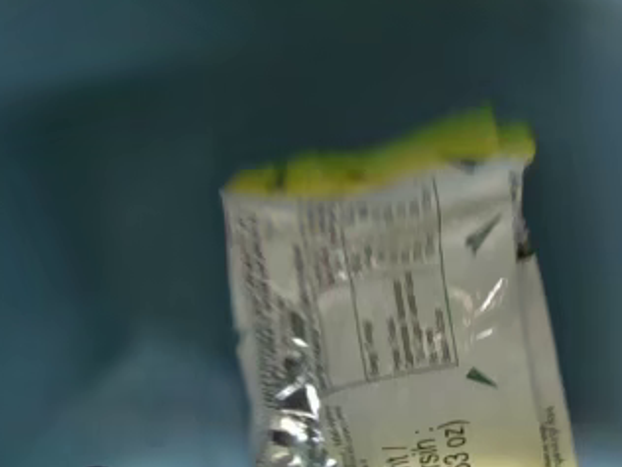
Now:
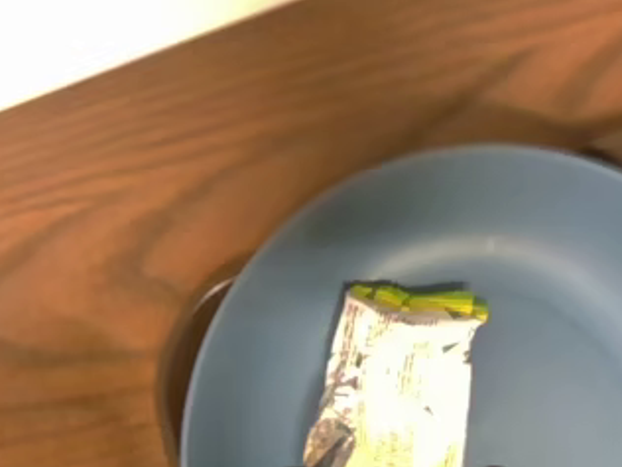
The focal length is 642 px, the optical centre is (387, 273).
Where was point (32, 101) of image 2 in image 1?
out of view
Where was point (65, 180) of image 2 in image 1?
out of view
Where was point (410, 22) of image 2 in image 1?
out of view
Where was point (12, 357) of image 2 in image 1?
out of view
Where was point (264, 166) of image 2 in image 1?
out of view
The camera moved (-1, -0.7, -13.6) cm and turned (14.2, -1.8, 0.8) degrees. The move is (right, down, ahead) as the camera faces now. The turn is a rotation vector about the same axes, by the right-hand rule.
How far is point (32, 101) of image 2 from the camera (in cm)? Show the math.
Same point in image 1: out of view, so can't triangulate
Depth by eye: about 30.8 cm
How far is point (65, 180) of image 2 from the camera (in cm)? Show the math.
Same point in image 1: out of view, so can't triangulate
Depth by eye: about 29.6 cm
